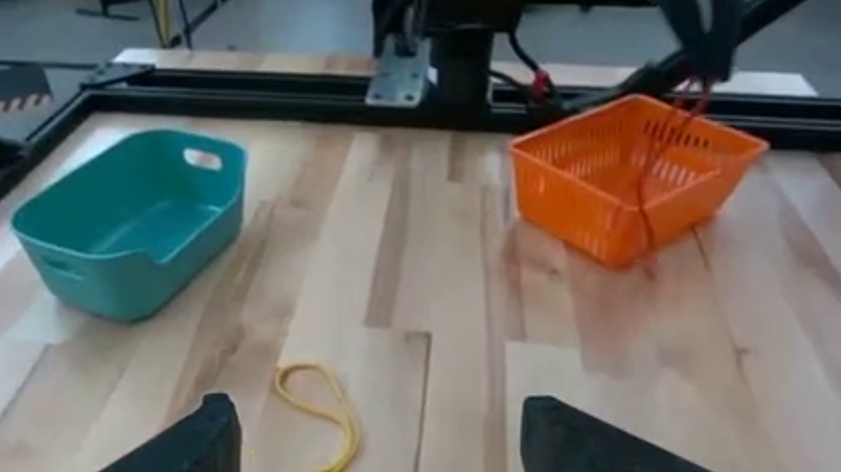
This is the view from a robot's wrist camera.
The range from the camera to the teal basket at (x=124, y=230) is 19.4 in.
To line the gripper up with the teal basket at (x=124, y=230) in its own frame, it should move 6.4 in left and 2.3 in down.
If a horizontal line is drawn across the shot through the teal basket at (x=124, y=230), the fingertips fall below it.
